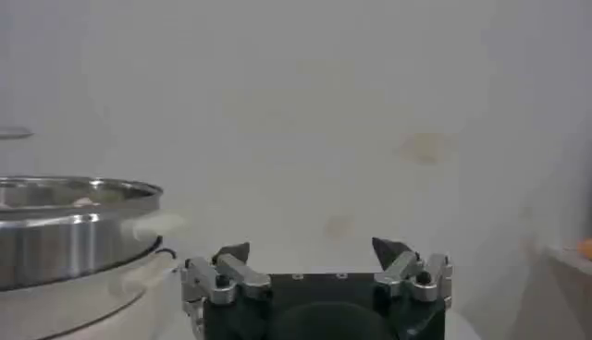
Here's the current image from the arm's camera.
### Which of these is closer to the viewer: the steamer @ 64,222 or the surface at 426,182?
The steamer @ 64,222.

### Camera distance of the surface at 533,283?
Approximately 0.608 m.

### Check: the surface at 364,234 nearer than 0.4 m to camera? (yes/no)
No.

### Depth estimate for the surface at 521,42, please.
Approximately 0.586 m.

